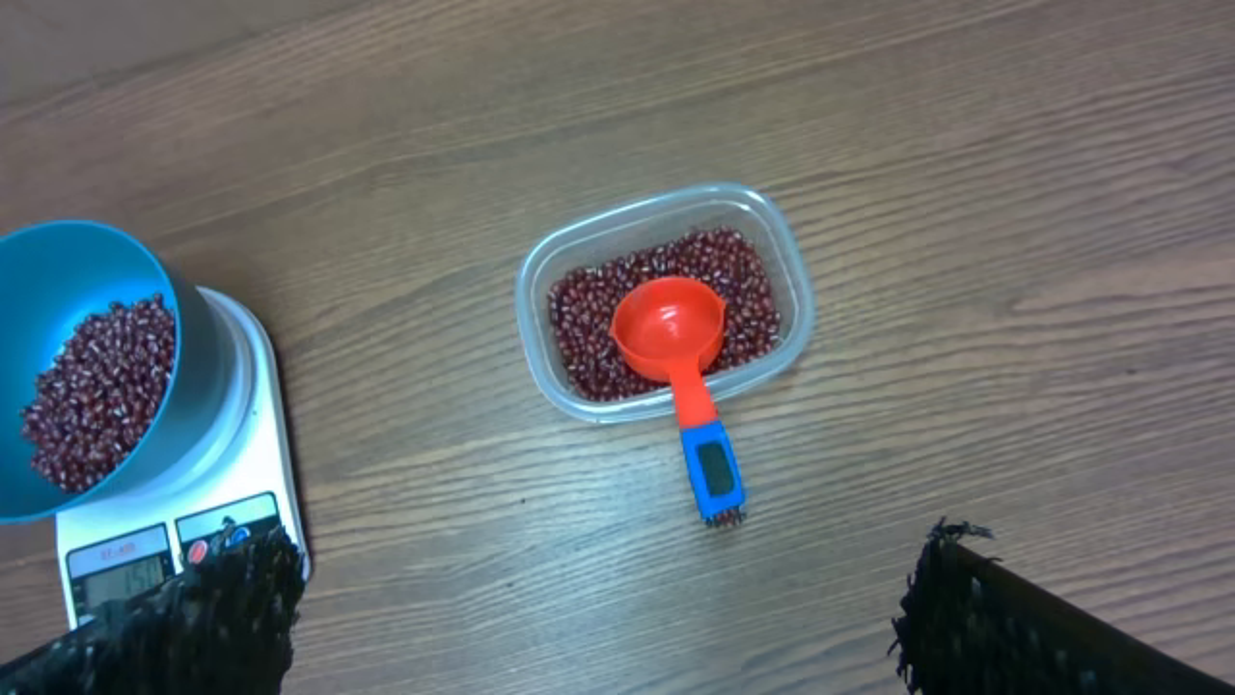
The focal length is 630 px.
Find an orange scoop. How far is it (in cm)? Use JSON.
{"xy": [666, 329], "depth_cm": 38.1}
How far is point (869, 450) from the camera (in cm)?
38.5
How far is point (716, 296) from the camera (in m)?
0.37
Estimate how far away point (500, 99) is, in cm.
47.5
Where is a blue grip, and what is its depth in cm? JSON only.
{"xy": [705, 441], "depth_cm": 30.4}
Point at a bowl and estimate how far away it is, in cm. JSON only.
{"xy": [80, 267], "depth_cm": 39.0}
